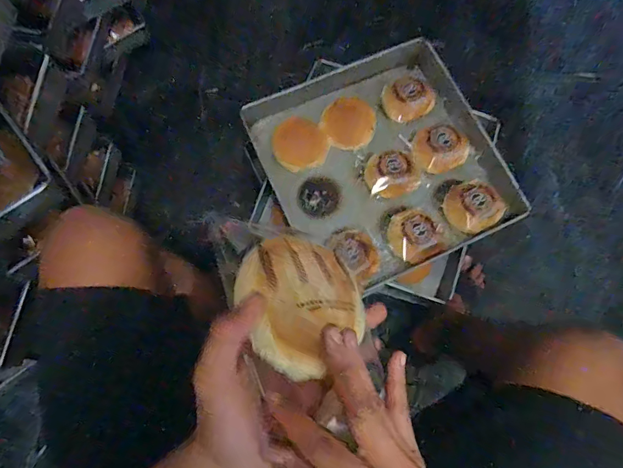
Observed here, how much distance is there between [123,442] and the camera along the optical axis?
1.930ft

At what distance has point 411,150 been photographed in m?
0.819

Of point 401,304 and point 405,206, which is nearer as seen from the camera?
point 405,206

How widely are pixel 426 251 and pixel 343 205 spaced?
17.3cm

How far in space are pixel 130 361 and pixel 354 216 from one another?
1.501ft

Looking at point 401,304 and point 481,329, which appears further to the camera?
point 401,304

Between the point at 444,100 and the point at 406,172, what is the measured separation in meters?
0.187

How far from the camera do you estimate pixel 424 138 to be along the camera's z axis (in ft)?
2.644

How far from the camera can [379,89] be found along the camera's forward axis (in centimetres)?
82.6

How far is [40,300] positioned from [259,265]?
1.330 feet

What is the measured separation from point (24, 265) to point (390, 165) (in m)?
0.601

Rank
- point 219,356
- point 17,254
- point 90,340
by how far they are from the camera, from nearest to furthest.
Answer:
point 219,356 → point 17,254 → point 90,340

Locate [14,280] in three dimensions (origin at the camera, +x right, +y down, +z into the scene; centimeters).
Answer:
(-35.2, 5.5, 47.0)

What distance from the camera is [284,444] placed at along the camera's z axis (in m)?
0.259

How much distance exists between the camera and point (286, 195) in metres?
0.774

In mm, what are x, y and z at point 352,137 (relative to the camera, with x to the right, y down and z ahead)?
(81, -191, 818)

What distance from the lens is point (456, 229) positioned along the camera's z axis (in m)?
0.757

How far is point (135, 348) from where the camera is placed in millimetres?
626

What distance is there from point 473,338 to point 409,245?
0.844 ft

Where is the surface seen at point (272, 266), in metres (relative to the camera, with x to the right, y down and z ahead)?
(-0.028, 0.024, 0.293)

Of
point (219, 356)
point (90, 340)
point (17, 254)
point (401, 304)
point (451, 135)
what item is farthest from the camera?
point (401, 304)

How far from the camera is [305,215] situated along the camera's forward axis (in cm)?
77.1

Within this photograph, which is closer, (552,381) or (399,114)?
(552,381)
